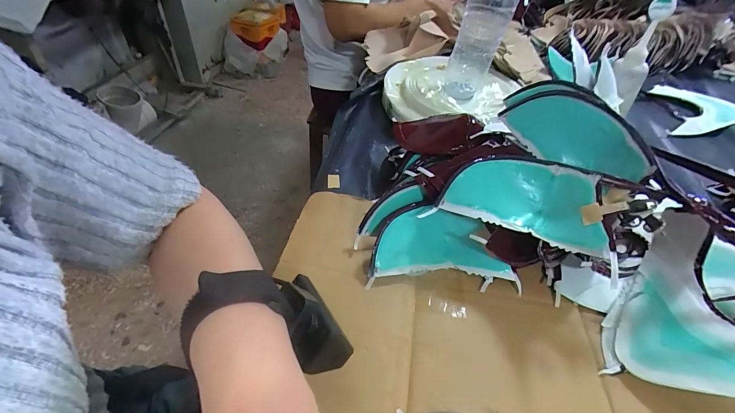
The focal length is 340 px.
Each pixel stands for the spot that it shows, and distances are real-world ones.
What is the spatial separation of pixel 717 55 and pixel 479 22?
72.9cm

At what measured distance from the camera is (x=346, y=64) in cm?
86.4

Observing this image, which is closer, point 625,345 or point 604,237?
point 604,237

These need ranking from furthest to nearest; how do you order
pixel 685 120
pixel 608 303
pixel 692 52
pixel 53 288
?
pixel 692 52 → pixel 685 120 → pixel 608 303 → pixel 53 288

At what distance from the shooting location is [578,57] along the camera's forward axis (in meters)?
0.487

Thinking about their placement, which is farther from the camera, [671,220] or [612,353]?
[671,220]

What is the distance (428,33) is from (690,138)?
496 mm

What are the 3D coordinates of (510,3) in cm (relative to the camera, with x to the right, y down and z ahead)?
(19.8, -28.0, 46.7)

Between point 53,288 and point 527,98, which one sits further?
point 527,98

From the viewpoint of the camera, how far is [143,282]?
110.3 cm

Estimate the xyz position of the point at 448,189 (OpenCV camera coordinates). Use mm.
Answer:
(79, -16, 329)

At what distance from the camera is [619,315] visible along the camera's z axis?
314 millimetres

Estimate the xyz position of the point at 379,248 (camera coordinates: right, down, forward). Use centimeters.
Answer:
(1.2, 4.1, 32.8)

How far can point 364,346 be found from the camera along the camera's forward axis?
0.287 m

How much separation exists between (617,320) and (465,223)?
0.526ft

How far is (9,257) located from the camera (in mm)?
152

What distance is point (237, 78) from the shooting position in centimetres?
221.9

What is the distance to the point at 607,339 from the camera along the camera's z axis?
304 millimetres

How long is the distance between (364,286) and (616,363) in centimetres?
22.5

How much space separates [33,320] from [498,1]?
562 mm

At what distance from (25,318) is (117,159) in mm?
100

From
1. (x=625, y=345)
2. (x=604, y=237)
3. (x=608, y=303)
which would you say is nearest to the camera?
(x=604, y=237)

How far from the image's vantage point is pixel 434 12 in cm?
72.1
